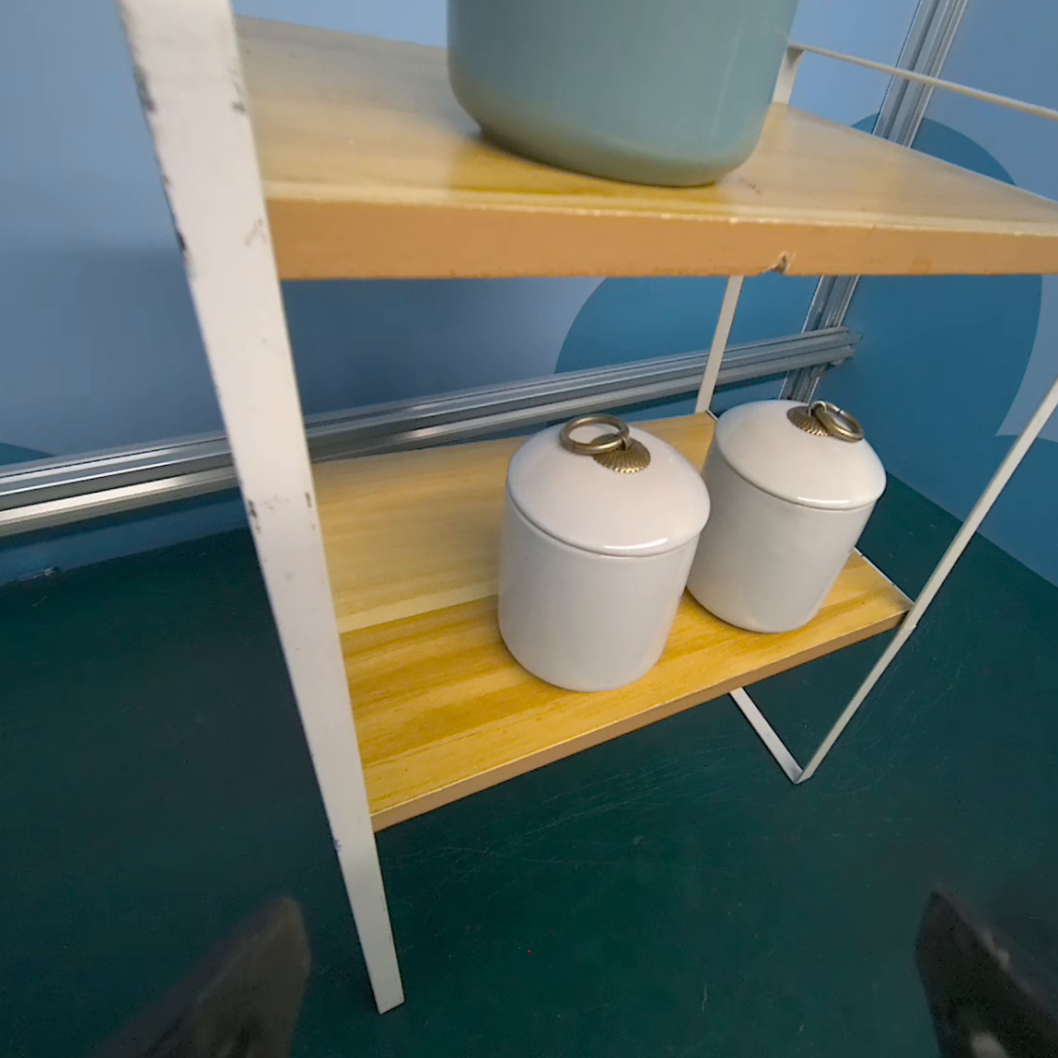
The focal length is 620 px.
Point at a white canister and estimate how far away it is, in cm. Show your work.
Location: (605, 495)
Opposite edges: (546, 681), (629, 428)
Span in the image = sqrt((629 - 546)^2 + (681 - 428)^2) = 266 px
Physical span ≈ 9.4 cm
Distance from the camera = focal length * physical span / span in the image = 620 * 9.4 / 266 = 21.9 cm
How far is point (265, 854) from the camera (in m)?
0.323
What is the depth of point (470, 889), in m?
0.330
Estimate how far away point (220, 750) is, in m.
0.356
